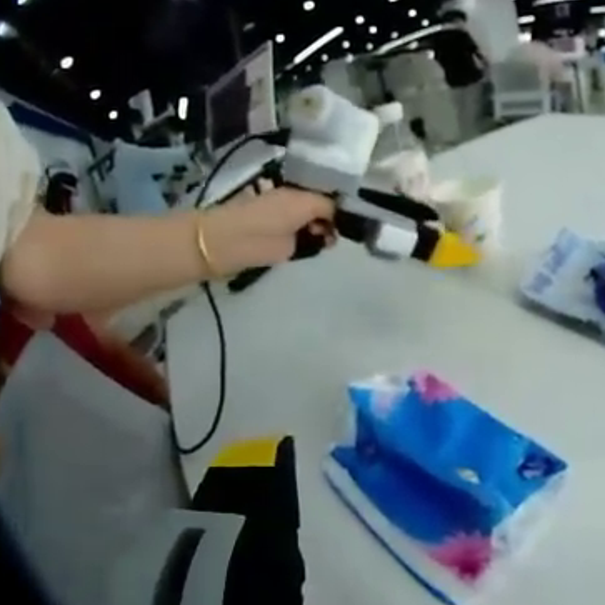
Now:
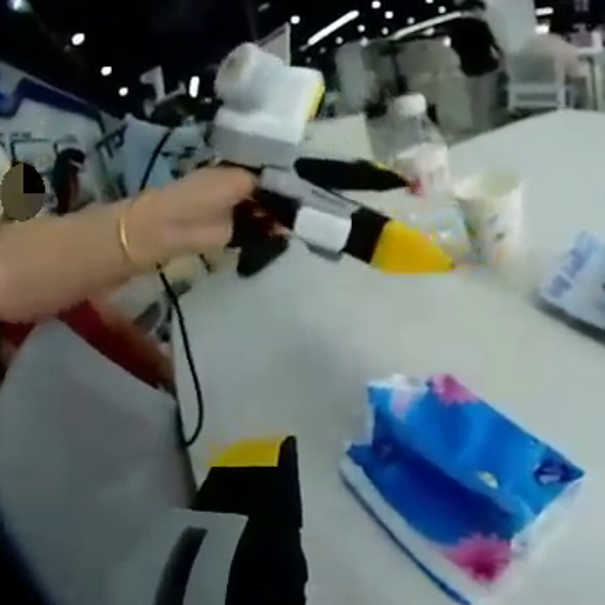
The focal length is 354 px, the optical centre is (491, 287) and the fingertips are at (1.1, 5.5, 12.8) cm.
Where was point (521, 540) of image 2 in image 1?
[500, 534]
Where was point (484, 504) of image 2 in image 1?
[465, 500]
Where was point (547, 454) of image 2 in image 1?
[530, 448]
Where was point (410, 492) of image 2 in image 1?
[395, 492]
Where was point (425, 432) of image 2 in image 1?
[407, 431]
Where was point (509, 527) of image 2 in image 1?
[488, 521]
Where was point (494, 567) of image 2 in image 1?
[478, 566]
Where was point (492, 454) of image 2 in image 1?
[474, 450]
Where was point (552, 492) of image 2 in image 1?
[535, 486]
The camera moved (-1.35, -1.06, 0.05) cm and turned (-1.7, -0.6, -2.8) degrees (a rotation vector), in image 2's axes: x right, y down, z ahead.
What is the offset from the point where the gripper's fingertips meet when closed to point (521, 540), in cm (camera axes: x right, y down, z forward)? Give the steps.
Same point in image 1: (500, 534)
Lens distortion: too large to triangulate
Depth ≈ 15.9 cm
Right of the camera ≈ 1.6 cm
Down from the camera ≈ 14.0 cm
From the fingertips = (right, down, depth) − fingertips = (1.6, 14.0, 15.9) − (1.1, 5.5, 12.8) = (0.5, 8.5, 3.1) cm
Between the fingers? no
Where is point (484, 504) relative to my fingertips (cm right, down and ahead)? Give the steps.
Same point in image 1: (465, 500)
Lens distortion: too large to triangulate
Depth ≈ 14.8 cm
Right of the camera ≈ -0.4 cm
Down from the camera ≈ 10.5 cm
From the fingertips = (right, down, depth) − fingertips = (-0.4, 10.5, 14.8) − (1.1, 5.5, 12.8) = (-1.5, 5.0, 2.0) cm
Between the fingers? no
